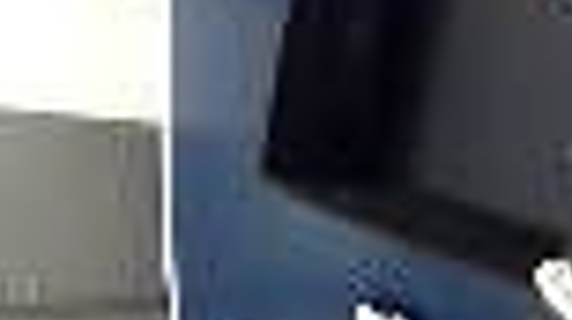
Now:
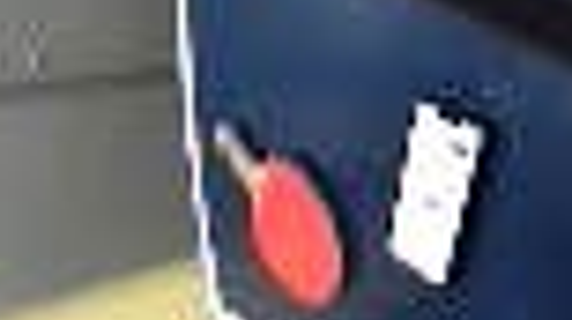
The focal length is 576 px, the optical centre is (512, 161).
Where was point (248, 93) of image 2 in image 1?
[221, 307]
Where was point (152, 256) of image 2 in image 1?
out of view
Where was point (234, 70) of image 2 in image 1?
[207, 289]
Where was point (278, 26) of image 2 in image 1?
[245, 249]
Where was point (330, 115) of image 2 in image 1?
out of view
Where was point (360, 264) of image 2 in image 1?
out of view
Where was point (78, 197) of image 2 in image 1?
out of view
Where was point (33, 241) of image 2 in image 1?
out of view
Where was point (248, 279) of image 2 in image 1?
out of view
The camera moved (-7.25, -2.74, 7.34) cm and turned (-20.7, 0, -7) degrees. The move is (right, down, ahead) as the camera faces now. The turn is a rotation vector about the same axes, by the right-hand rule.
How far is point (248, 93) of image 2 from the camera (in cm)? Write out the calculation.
Same point in image 1: (221, 307)
Lens distortion: too large to triangulate
Depth: about 61.9 cm
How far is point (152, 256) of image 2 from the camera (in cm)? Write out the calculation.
Same point in image 1: out of view, so can't triangulate
Depth: about 114.2 cm
